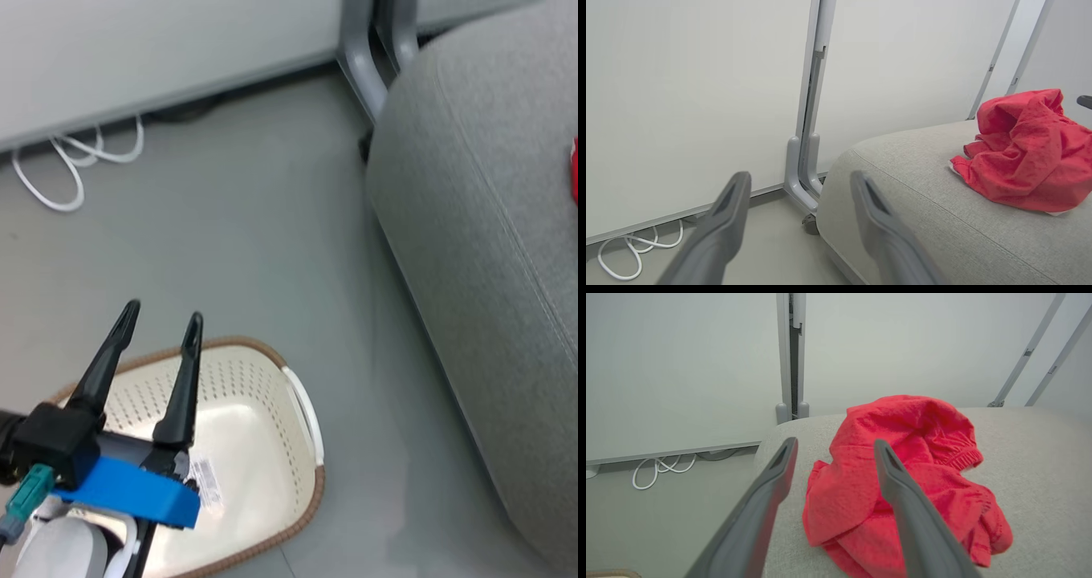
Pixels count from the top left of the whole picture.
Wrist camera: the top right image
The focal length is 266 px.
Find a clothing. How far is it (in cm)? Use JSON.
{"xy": [1031, 152], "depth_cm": 33.4}
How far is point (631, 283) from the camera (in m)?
0.580
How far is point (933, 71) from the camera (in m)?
1.068
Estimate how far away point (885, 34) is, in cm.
82.4
